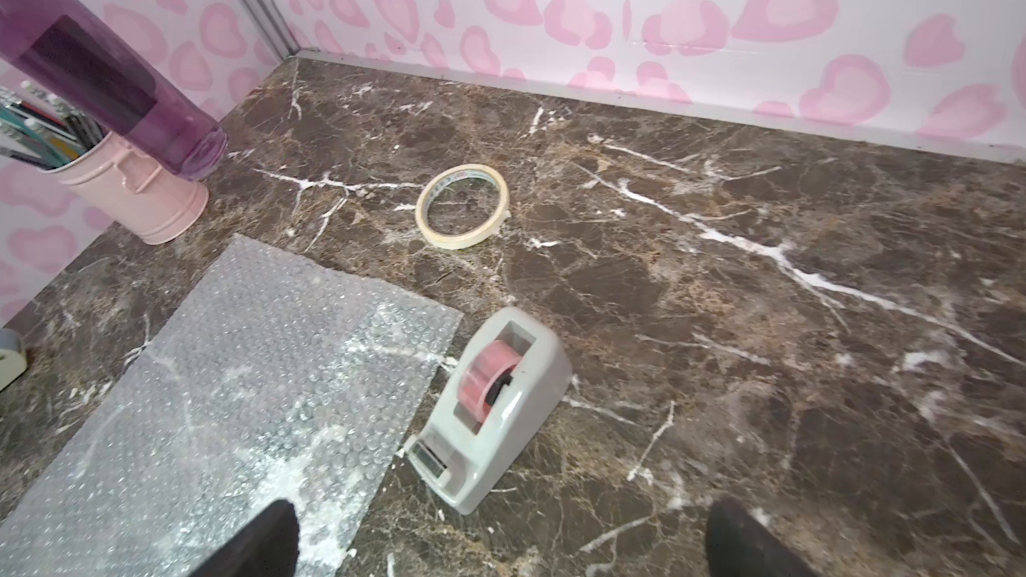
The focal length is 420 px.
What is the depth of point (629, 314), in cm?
30.8
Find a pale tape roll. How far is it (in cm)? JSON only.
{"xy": [467, 171], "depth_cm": 42.2}
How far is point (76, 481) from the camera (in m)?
0.354
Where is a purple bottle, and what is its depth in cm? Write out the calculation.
Position in the image: (14, 8)
Opposite edges: (51, 91), (100, 20)
Apparent size = √((100 − 51)² + (91 − 20)²) = 86 px
True size ≈ 4.9 cm
Depth = focal length × true size / apparent size = 420 × 4.9 / 86 = 23.9 cm
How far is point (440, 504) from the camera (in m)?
0.274
